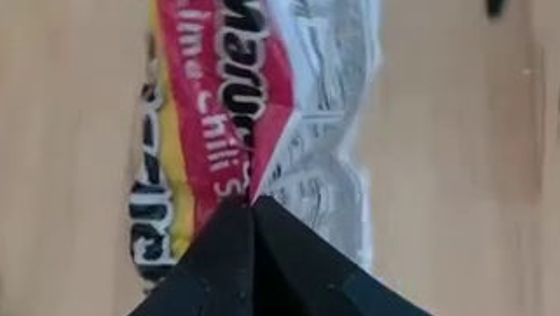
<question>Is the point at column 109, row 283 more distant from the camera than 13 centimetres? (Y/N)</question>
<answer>Y</answer>
